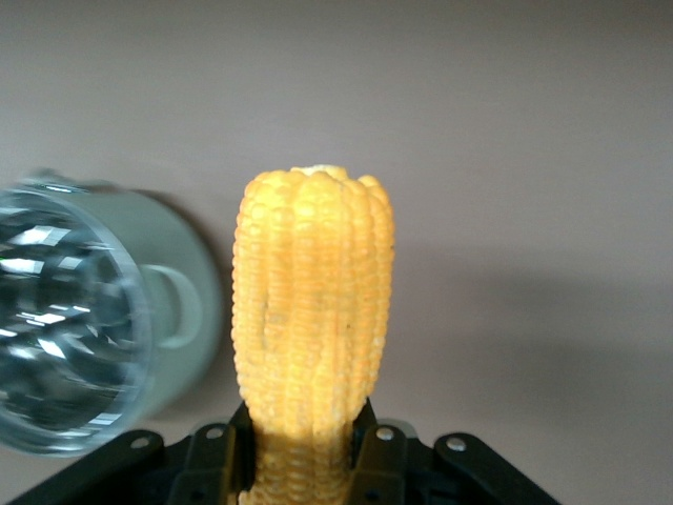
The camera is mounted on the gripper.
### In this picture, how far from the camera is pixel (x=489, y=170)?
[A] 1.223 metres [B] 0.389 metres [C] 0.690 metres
[B]

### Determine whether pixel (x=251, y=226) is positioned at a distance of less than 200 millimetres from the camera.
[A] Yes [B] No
[A]

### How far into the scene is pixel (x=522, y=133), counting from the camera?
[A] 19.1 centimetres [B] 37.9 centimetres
[B]

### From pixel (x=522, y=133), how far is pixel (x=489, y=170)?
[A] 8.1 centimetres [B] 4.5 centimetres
[B]

